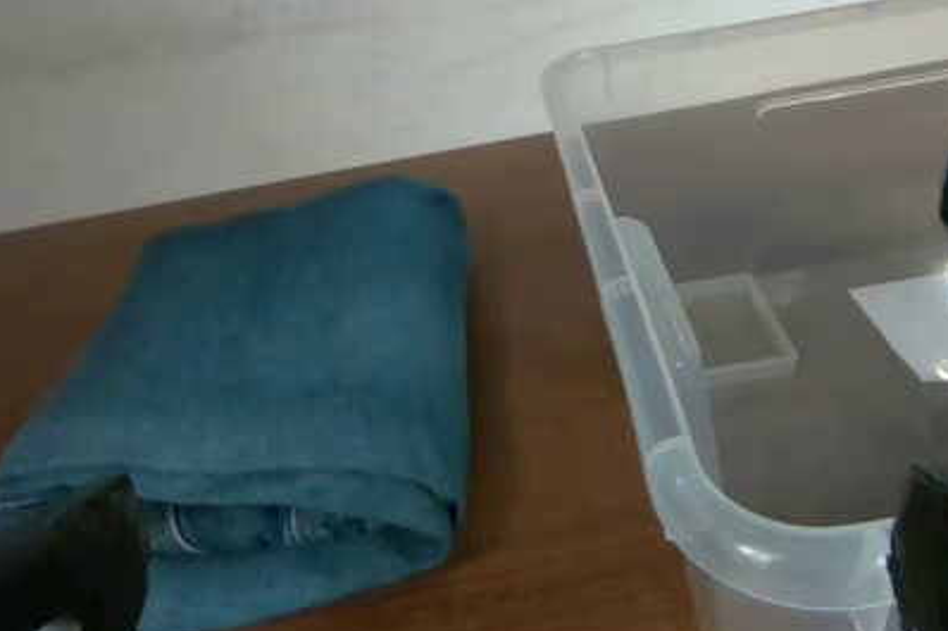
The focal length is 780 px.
- Which of the blue garment at [263, 391] and the container at [849, 341] is closer to the fingertips of the robot arm?
A. the blue garment
B. the container
- A
